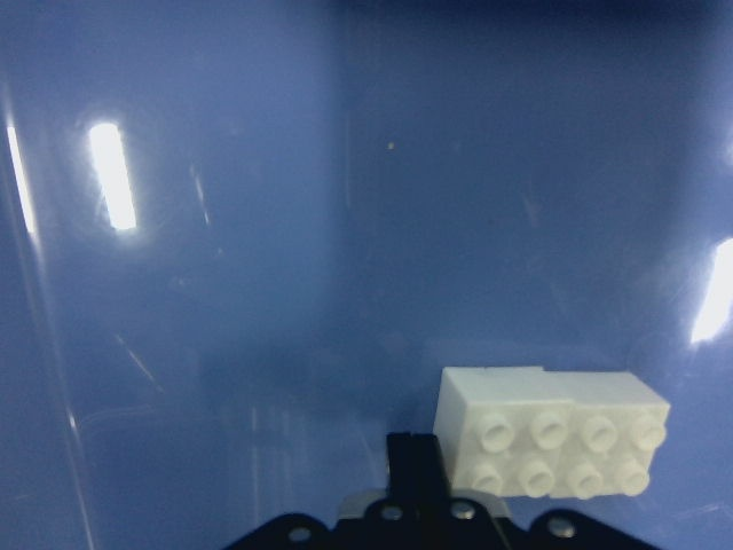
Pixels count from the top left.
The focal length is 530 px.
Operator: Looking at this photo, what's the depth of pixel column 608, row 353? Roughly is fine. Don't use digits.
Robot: Seven inches.
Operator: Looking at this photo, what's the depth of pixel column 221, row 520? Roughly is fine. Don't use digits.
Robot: Six inches.
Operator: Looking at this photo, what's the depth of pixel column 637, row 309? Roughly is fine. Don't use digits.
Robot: Seven inches.
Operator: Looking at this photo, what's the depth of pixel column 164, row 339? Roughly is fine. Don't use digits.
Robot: Five inches.
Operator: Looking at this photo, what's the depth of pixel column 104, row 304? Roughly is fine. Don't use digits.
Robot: Five inches.
